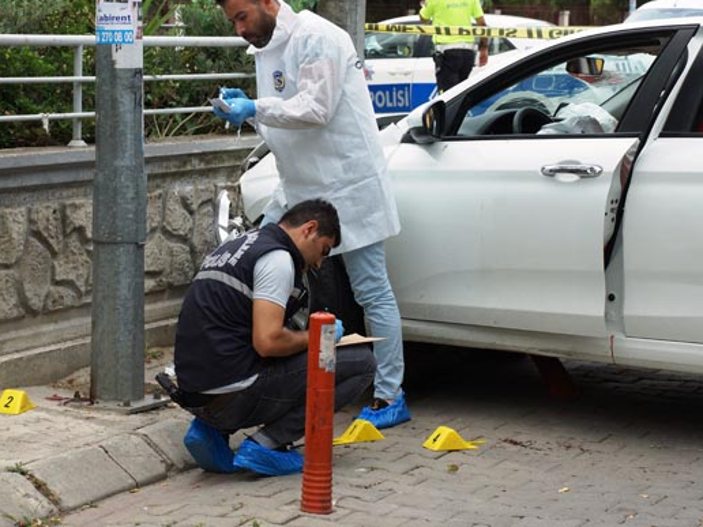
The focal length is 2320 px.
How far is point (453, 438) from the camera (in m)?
9.645
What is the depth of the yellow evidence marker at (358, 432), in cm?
975.3
